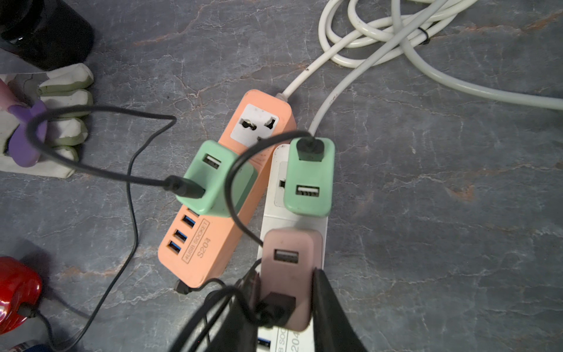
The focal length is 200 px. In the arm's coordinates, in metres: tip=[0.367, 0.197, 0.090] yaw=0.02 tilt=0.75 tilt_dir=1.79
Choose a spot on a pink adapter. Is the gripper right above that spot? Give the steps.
Pink adapter: at (289, 249)
Where the gripper would land: (284, 283)
Error right in the image ≈ 0.004 m
Error up in the image ≈ 0.015 m
Image right, in the arm's axes = (cos(yaw), sin(yaw)) = (cos(0.02), sin(0.02)) = (1.000, 0.020)
Image up, in the arm's axes = (-sin(yaw), cos(yaw)) = (-0.020, 1.000)
Move = error right × image right + error up × image up = 0.004 × (1.000, 0.020) + 0.015 × (-0.020, 1.000) = (0.004, 0.015) m
Goal = tip + move = (0.367, 0.197) + (0.004, 0.015) = (0.371, 0.212) m
Length of the move = √(0.004² + 0.015²) = 0.016 m
Lined up (within 0.02 m)? 0.016 < 0.02, so yes
